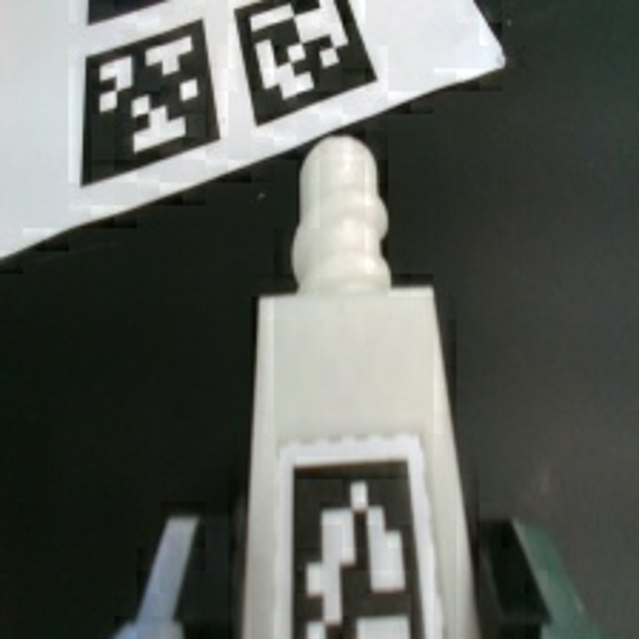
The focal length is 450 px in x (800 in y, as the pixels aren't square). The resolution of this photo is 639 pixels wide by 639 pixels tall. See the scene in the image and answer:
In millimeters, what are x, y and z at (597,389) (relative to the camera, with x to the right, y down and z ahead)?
(74, 11, 122)

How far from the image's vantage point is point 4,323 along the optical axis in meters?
0.14

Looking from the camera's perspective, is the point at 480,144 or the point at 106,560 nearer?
the point at 106,560

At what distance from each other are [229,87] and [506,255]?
4.23 inches

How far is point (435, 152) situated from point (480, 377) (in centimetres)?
5.5

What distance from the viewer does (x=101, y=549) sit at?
0.11 m

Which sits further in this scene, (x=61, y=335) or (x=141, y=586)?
(x=61, y=335)

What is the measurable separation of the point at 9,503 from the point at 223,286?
0.06m

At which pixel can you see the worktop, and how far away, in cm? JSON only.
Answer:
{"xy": [543, 258], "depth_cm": 13.9}

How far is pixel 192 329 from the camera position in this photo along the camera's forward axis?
13.3cm

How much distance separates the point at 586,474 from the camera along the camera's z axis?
0.11 meters

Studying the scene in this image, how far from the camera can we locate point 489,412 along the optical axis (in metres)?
0.12

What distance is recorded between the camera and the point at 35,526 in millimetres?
112

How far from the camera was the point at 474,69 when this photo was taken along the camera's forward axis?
0.18 metres

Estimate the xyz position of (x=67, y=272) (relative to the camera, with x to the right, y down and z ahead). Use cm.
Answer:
(-8.1, -0.7, 14.2)

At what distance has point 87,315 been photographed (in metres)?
0.14

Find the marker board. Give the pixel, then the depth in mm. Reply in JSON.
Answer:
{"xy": [172, 129], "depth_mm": 167}

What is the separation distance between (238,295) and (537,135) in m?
0.11

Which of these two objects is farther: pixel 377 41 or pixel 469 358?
pixel 377 41
